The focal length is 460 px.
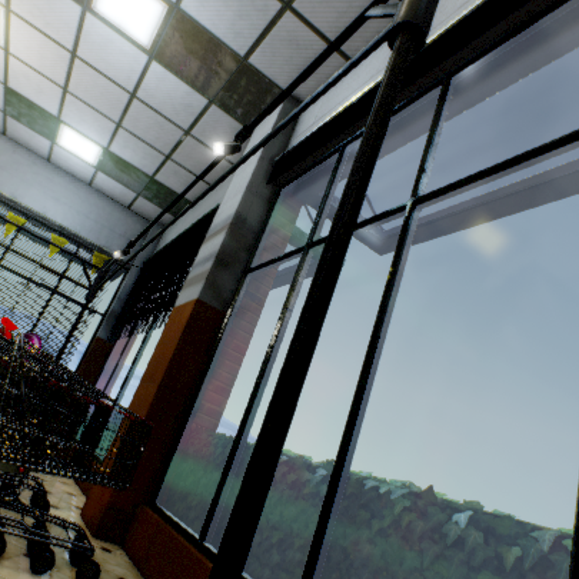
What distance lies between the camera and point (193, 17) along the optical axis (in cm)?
491

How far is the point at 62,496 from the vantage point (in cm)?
455

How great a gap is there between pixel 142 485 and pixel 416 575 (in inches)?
107

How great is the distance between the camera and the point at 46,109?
7210 mm

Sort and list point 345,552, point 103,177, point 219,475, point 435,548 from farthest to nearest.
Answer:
1. point 103,177
2. point 219,475
3. point 345,552
4. point 435,548

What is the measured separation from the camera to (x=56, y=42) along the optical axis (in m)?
5.80

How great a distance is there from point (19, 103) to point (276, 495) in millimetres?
7748

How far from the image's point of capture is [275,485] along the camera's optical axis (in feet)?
9.19

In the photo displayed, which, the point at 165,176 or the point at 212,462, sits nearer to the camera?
the point at 212,462

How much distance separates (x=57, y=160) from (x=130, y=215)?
176 cm

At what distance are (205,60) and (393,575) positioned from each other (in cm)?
540

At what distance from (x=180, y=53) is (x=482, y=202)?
379cm

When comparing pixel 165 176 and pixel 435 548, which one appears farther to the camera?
pixel 165 176

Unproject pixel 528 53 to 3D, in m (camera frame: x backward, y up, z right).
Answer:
(-3.12, 1.49, 1.49)

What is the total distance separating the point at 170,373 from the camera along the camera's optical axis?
13.5 ft

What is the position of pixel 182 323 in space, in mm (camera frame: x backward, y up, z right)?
(-4393, -341, -1073)

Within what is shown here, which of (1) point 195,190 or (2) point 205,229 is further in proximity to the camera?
(1) point 195,190

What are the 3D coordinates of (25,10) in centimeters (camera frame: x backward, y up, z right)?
(-547, 350, -334)

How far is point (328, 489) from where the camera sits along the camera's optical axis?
7.42 ft

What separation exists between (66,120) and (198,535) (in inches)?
273

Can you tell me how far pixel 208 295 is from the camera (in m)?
4.46

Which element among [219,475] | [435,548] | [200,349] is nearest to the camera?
[435,548]

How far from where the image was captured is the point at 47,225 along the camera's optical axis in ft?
27.7
